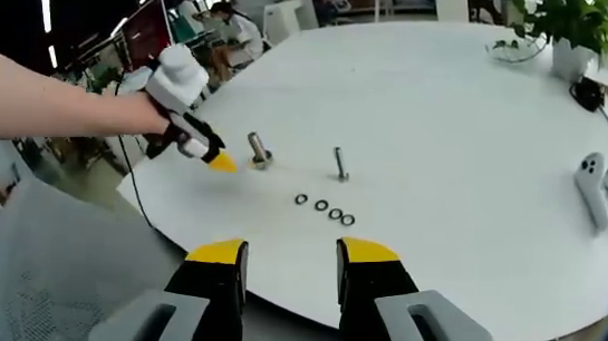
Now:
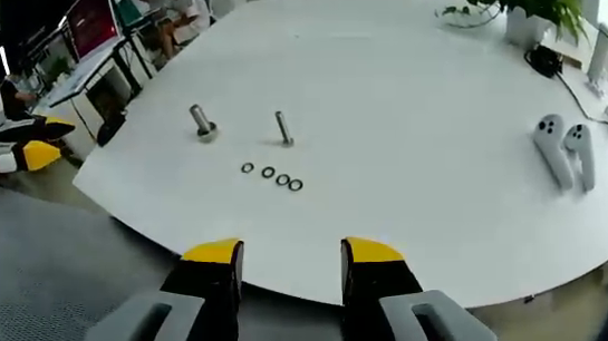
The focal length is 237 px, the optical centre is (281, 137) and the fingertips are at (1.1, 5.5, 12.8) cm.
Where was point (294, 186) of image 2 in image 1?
[346, 221]
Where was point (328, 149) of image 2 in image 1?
[382, 187]
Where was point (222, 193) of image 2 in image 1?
[274, 222]
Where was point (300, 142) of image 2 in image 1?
[355, 177]
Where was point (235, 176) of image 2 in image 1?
[288, 207]
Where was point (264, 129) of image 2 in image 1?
[321, 163]
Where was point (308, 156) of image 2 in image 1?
[362, 192]
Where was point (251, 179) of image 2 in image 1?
[304, 211]
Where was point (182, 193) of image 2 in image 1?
[232, 218]
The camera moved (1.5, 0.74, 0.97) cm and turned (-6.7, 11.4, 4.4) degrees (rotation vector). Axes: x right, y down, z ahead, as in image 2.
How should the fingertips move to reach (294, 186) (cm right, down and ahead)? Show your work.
Same point in image 1: (346, 221)
Lens distortion: small
Corrected for the turn = (346, 221) rotated by (6.7, -11.4, -4.4) degrees = (301, 185)
Parallax in x = 301 - 294 = 7 px, too small to triangulate
Estimated depth ≈ 29.9 cm
Right of the camera ≈ 1.6 cm
Down from the camera ≈ 6.4 cm
Offset = (right, down, depth) - fingertips = (1.6, 6.4, 29.9) - (1.1, 5.5, 12.8) = (0.5, 0.9, 17.1) cm
Is that point where the fingertips would close? no
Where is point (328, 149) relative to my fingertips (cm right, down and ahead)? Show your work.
Same point in image 1: (382, 187)
Lens distortion: small
Corrected for the turn = (382, 187) rotated by (6.7, -11.4, -4.4) degrees = (331, 151)
Parallax in x = 331 - 328 = 3 px, too small to triangulate
Estimated depth ≈ 32.7 cm
Right of the camera = (x - centre x) × depth / focal length = (328 - 281) × 32.7 / 237 = 6.5 cm
Down from the camera = (y - centre y) × depth / focal length = (149 - 137) × 32.7 / 237 = 1.7 cm
Offset = (right, down, depth) - fingertips = (6.5, 1.7, 32.7) - (1.1, 5.5, 12.8) = (5.4, -3.8, 19.9) cm
Is that point where the fingertips would close? no
